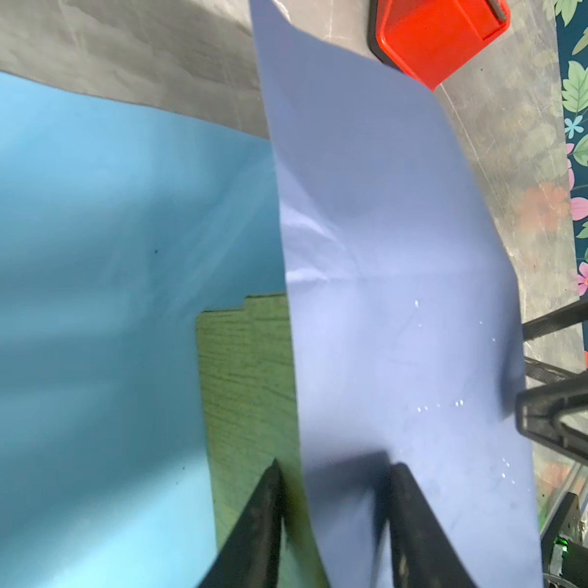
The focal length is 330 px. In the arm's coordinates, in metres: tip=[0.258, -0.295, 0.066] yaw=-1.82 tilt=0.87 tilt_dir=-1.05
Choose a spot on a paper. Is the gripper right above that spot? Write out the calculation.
Paper: at (401, 278)
Going straight down, the gripper lands at: (337, 486)
Gap right in the picture: about 0.007 m
Gap up in the picture: about 0.055 m
Picture right, in the arm's axes = (cos(yaw), sin(yaw)) = (cos(-1.82), sin(-1.82)) = (-0.247, -0.969)
Picture up, in the arm's axes = (-sin(yaw), cos(yaw)) = (0.969, -0.247)
Move = gap right * picture right + gap up * picture up = 0.007 * (-0.247, -0.969) + 0.055 * (0.969, -0.247) = (0.052, -0.020) m
New position = tip + move = (0.258, -0.295) + (0.052, -0.020) = (0.310, -0.315) m
Distance to move = sqrt(0.052^2 + (-0.020)^2) = 0.056 m
Lined up (within 0.02 m)? 0.056 >= 0.02, so no
